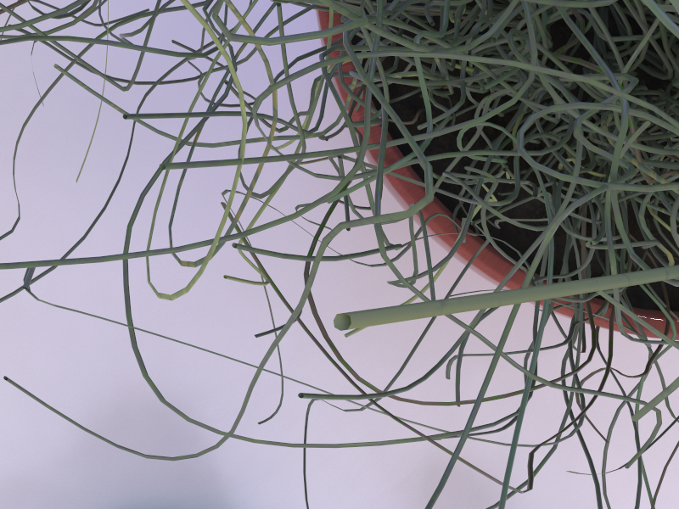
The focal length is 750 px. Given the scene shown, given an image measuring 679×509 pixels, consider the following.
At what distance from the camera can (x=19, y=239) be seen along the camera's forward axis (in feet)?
1.10

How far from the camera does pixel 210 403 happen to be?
34cm

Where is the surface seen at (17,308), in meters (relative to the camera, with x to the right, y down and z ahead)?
(-0.14, 0.02, 0.34)

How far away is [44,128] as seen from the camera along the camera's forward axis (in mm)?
334

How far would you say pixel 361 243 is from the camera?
1.09 ft

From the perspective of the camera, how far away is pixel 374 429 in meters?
0.33

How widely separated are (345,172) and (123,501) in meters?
0.18

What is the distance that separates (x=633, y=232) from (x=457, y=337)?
0.38 feet

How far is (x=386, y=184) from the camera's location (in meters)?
0.23

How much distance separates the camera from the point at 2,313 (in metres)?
0.34

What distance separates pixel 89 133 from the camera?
33 centimetres

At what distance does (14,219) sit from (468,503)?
0.24 metres

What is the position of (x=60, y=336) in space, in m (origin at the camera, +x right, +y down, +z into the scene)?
(-0.12, 0.04, 0.34)

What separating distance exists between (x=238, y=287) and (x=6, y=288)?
10cm

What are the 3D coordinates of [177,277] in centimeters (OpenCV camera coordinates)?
(-7, 1, 33)

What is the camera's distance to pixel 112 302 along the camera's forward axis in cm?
34

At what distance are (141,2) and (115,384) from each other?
17cm

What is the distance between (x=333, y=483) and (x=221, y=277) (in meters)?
0.10

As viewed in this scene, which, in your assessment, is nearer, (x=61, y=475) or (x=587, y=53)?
(x=587, y=53)

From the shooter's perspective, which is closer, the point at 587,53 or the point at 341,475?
the point at 587,53

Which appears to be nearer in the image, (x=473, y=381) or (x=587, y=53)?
(x=587, y=53)
